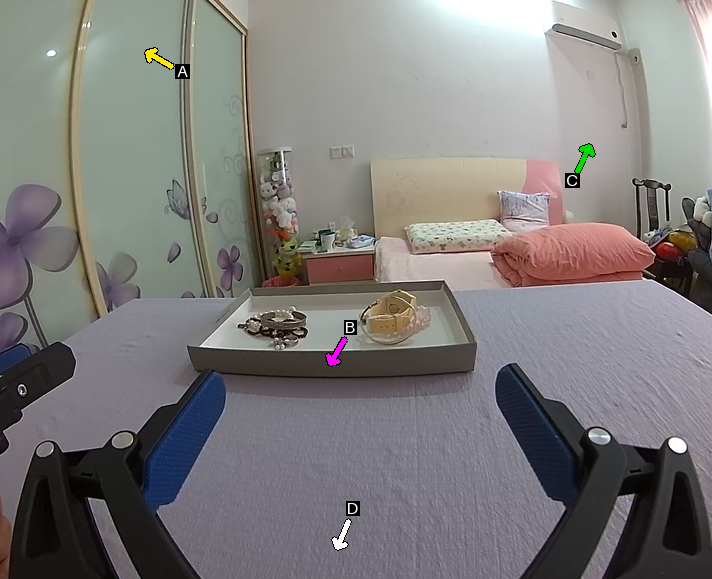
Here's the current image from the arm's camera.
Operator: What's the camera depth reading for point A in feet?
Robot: About 3 ft
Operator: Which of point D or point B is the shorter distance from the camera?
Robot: Point D
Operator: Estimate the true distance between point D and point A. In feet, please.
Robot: About 6 ft
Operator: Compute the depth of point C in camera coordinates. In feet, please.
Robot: About 7 ft
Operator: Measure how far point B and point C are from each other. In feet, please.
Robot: About 10 ft
